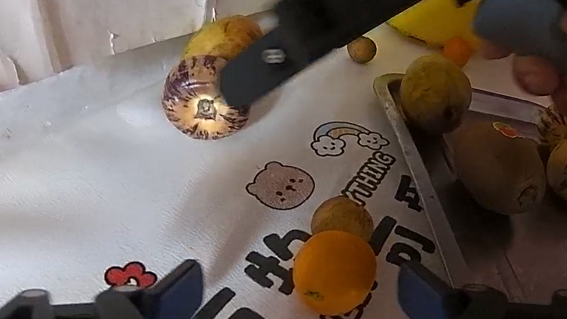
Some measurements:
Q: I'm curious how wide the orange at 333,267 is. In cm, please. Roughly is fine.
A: 3 centimeters.
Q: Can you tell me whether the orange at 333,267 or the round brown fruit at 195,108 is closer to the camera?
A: The orange.
